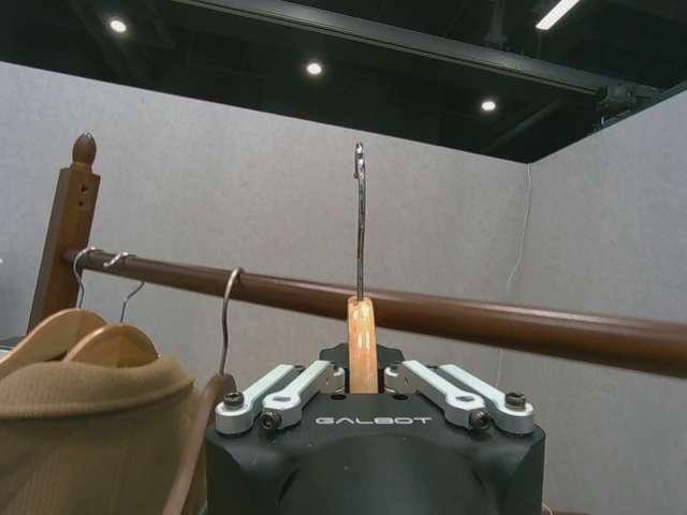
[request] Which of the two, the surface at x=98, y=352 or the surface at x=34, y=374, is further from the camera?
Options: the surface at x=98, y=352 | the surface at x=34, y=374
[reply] the surface at x=98, y=352
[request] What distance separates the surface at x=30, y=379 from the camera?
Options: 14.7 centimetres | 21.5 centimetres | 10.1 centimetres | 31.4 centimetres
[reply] 31.4 centimetres
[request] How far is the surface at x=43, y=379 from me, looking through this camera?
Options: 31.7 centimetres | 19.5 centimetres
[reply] 31.7 centimetres
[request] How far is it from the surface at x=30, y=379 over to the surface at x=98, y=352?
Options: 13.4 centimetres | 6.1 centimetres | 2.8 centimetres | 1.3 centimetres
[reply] 6.1 centimetres
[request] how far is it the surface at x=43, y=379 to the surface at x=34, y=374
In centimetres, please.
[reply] 0.7 centimetres
